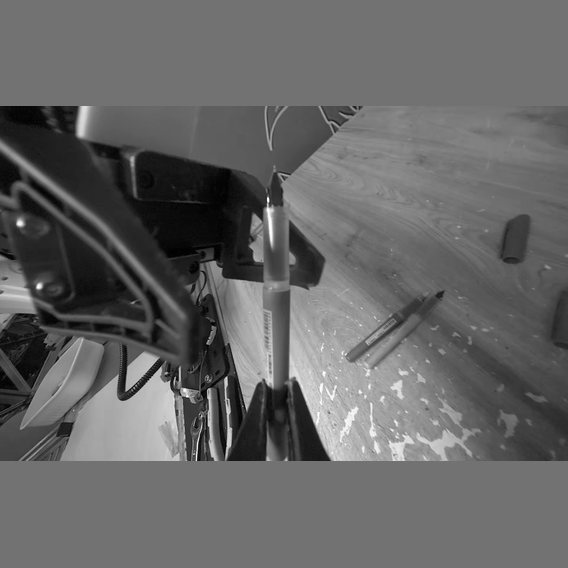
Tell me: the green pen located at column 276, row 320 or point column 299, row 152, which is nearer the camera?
Out of the green pen located at column 276, row 320 and point column 299, row 152, closest to the camera is the green pen located at column 276, row 320.

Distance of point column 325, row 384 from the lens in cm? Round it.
The distance from the camera to point column 325, row 384 is 26 cm.

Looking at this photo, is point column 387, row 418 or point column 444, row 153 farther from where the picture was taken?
Checking point column 387, row 418 against point column 444, row 153, the farther from the camera turns out to be point column 444, row 153.

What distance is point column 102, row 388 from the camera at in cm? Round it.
In this image, the depth of point column 102, row 388 is roughly 53 cm.

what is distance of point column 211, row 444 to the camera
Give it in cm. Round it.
Point column 211, row 444 lies at roughly 28 cm from the camera.

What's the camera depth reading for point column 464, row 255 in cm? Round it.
The camera's distance to point column 464, row 255 comes out to 25 cm.

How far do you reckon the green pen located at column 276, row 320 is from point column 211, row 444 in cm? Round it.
The straight-line distance between the green pen located at column 276, row 320 and point column 211, row 444 is 30 cm.

